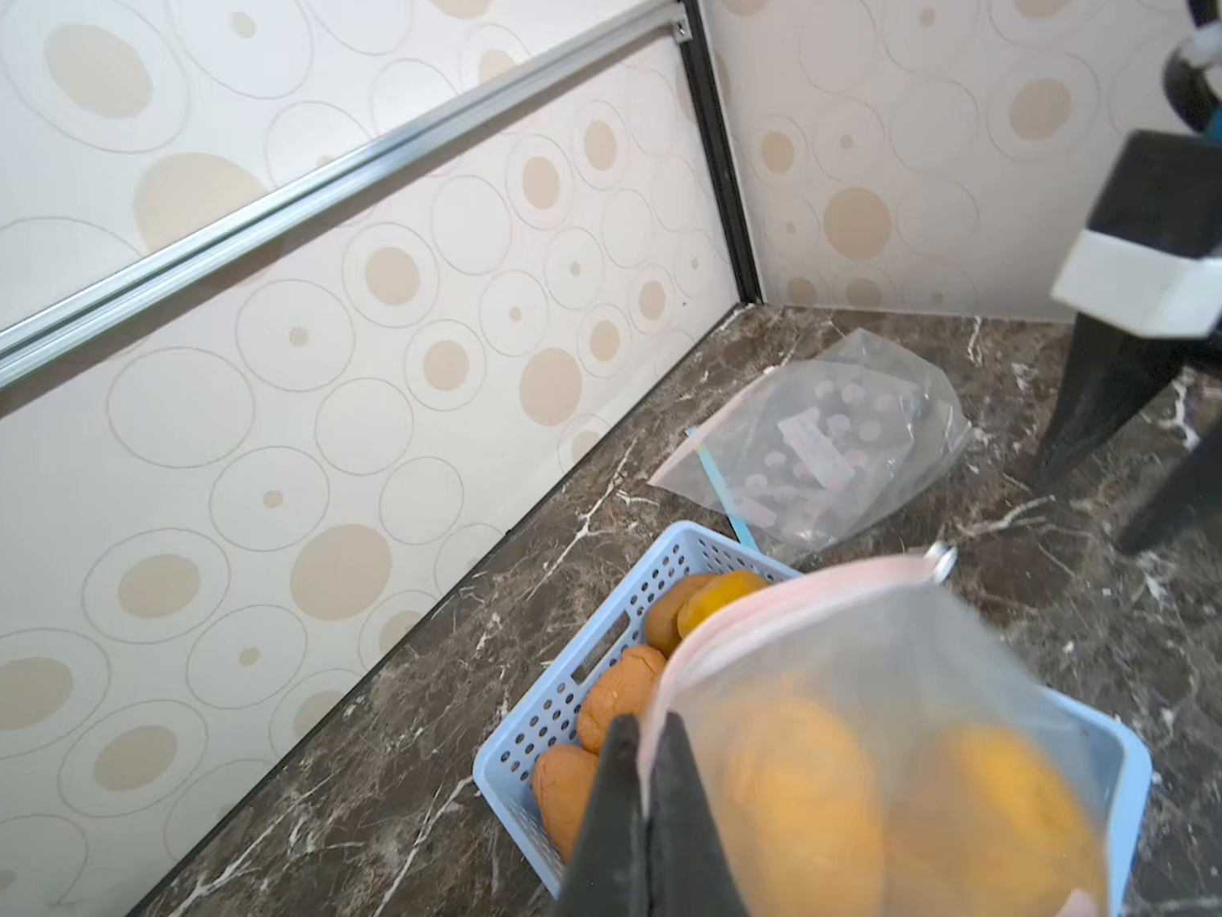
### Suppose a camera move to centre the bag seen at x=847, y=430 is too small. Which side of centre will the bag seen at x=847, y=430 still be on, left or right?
Right.

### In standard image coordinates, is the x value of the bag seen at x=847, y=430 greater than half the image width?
Yes.

